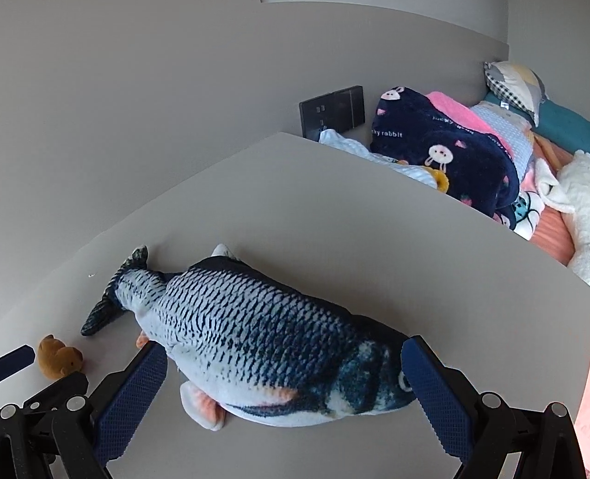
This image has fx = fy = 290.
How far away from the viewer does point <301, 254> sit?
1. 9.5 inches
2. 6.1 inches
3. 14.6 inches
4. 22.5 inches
1

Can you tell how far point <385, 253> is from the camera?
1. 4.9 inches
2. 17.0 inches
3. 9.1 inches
3

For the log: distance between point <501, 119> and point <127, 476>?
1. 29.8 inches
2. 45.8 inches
2

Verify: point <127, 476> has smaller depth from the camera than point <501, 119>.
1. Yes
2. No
1

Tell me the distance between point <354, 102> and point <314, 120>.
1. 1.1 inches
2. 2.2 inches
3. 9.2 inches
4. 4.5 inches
4

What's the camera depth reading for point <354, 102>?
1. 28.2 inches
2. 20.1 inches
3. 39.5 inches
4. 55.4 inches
2

